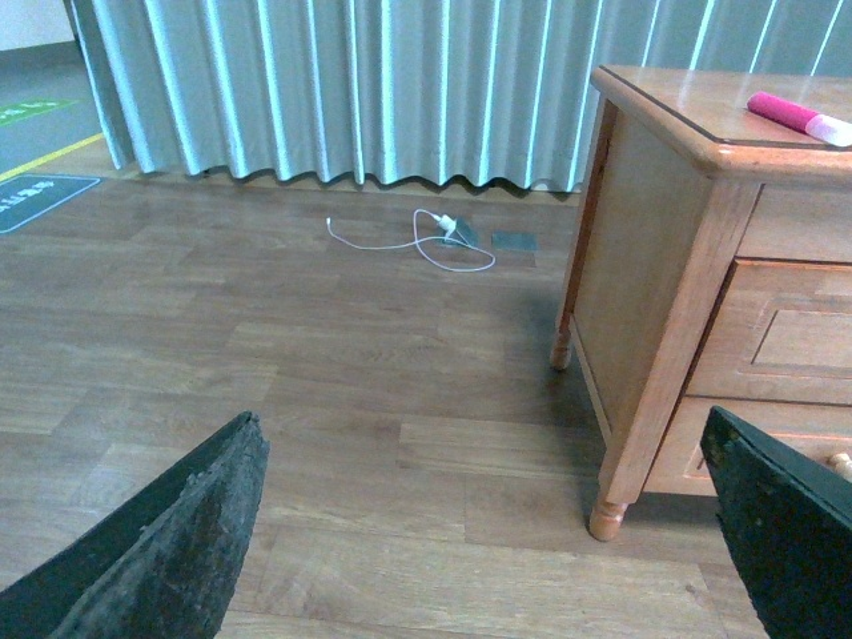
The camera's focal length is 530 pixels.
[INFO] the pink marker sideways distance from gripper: 29.1cm to the right
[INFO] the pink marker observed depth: 39.0cm
